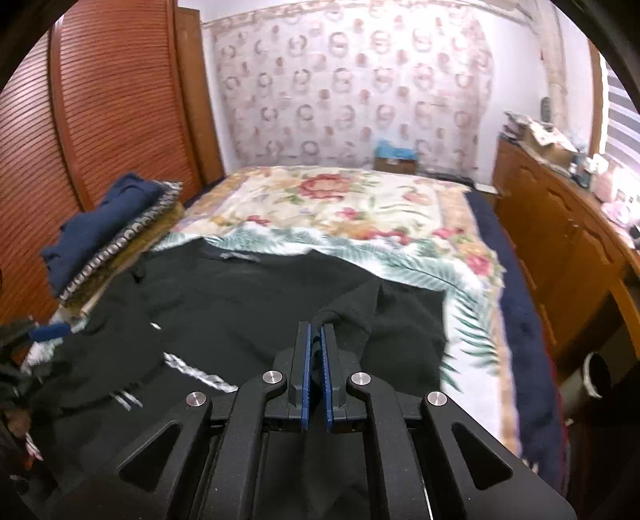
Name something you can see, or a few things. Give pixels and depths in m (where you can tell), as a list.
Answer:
- bin (596, 376)
- floral bedspread (340, 204): 1.009 m

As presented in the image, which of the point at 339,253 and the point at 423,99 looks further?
the point at 423,99

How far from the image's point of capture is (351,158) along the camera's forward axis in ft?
6.120

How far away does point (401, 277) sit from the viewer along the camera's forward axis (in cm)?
28.2

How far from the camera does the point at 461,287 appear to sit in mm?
257

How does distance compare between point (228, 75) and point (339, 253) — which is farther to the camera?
point (228, 75)

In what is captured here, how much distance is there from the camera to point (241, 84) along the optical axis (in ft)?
5.304

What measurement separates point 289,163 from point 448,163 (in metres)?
1.339

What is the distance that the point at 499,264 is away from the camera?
64.1 centimetres

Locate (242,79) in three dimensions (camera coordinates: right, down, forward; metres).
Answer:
(-0.602, -1.569, 1.578)

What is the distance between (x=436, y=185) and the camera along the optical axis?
44.60 inches

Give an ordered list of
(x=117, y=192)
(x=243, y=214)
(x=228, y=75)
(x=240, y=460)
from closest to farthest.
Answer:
(x=240, y=460) → (x=117, y=192) → (x=243, y=214) → (x=228, y=75)

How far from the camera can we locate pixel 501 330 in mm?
464

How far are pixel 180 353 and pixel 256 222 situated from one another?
765 mm

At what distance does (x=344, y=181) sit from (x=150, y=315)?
1109 mm

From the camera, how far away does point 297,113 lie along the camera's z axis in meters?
1.727

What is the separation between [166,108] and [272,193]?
29.19 inches

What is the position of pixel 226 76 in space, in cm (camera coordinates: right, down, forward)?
(-75.6, -163.6, 157.0)
